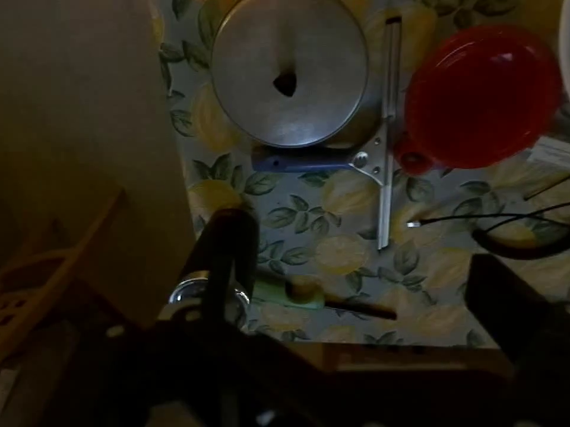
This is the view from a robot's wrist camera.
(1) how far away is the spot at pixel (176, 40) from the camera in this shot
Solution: The depth is 0.486 m.
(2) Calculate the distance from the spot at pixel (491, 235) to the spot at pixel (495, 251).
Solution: About 0.023 m.
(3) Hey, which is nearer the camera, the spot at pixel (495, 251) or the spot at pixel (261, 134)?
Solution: Should be the spot at pixel (261, 134).
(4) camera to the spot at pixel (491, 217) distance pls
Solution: I'd say 0.576 m.
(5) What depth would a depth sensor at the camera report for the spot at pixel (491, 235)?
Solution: It's 0.592 m away.
